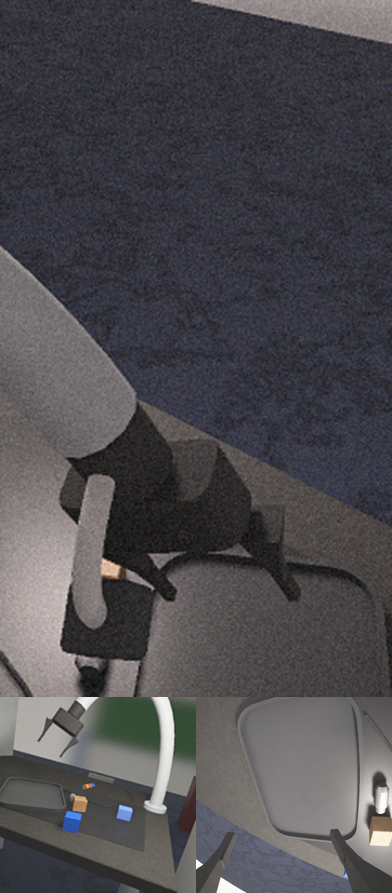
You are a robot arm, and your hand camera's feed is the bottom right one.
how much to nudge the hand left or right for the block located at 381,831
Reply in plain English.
The off-center distance of the block located at 381,831 from the gripper centerline is 164 millimeters right.
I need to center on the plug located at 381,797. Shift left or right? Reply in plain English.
For alignment with the plug located at 381,797, the direction of travel is right.
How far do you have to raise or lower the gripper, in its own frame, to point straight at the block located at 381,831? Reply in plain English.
In the wrist camera image, the vertical offset of the block located at 381,831 from the gripper's pointing line is 54 millimeters down.
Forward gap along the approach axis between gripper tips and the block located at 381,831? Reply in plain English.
Depth-wise, along the approach, the block located at 381,831 lies in front of the fingers by 74 millimeters.
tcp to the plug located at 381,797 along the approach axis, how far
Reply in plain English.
In the pointing direction, the distance still to close between the jaws and the plug located at 381,797 is 80 millimeters.
